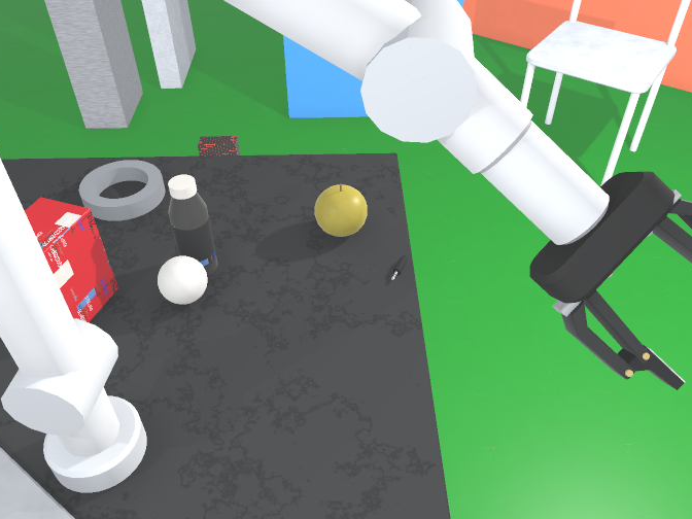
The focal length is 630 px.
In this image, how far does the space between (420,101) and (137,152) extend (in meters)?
2.508

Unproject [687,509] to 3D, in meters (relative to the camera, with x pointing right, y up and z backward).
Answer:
(0.821, -0.601, -1.513)

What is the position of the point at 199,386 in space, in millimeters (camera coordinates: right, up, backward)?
(-154, -133, -662)

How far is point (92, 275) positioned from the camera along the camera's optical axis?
71.4 centimetres

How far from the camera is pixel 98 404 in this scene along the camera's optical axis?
1.770 feet

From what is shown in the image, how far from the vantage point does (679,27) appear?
2295mm

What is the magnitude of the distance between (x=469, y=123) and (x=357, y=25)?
0.085 metres

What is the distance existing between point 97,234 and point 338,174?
0.371 metres

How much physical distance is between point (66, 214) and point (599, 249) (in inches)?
21.46

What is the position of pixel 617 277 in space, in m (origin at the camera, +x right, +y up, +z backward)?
(0.905, -0.060, -2.099)

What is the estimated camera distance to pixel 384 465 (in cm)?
59.4

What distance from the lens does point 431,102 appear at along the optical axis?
361 millimetres

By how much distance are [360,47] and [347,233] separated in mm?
476

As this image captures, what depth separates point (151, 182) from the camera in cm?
89.0

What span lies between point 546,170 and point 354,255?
45.4 cm

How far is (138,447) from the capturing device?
1.921 ft

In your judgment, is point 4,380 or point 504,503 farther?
point 504,503

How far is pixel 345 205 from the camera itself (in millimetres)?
795

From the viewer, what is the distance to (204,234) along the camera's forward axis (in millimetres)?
746
